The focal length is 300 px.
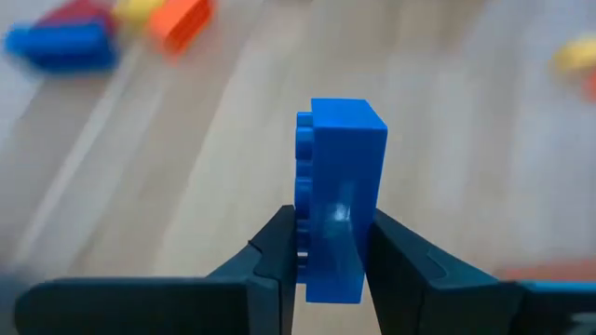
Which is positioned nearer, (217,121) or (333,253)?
(333,253)

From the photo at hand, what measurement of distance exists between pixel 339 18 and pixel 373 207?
304 millimetres

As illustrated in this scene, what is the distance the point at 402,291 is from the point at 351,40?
0.311 m

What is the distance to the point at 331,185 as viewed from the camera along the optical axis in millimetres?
87

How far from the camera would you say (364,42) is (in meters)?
0.329

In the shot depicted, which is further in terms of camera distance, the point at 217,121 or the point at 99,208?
the point at 217,121

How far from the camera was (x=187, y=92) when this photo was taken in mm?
277

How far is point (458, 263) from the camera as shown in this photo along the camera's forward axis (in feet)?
0.213

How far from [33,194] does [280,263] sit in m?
0.260

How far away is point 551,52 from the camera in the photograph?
375mm

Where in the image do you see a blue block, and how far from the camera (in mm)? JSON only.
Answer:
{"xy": [336, 186], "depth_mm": 87}

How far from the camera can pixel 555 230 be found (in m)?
0.302

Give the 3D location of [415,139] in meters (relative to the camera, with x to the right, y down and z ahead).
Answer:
(0.116, -0.032, 0.304)

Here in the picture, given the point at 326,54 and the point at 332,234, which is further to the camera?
the point at 326,54

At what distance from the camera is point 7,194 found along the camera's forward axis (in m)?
0.227

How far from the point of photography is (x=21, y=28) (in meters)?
0.242

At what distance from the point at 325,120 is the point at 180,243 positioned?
0.198 m

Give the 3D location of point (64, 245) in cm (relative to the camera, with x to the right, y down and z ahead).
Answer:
(-17.7, 5.6, 22.4)
